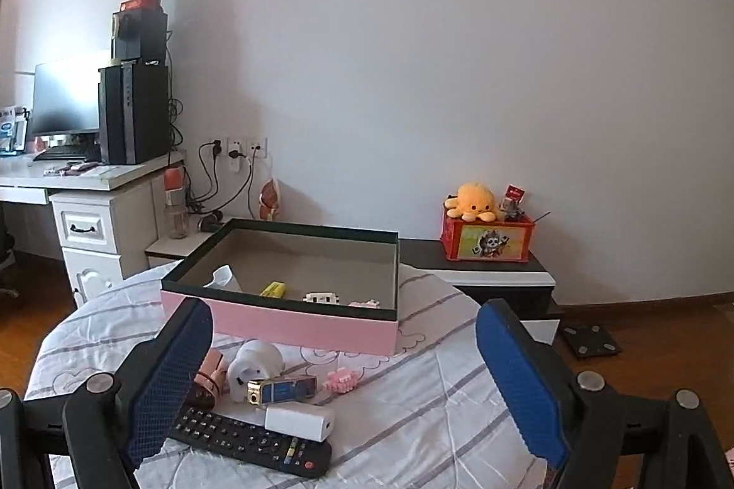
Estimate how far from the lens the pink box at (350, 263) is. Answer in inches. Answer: 24.5 inches.
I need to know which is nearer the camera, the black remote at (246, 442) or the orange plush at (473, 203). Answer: The black remote.
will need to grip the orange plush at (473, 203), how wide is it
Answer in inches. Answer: 7.5 inches.
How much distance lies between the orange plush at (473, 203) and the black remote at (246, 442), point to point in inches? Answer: 48.0 inches.
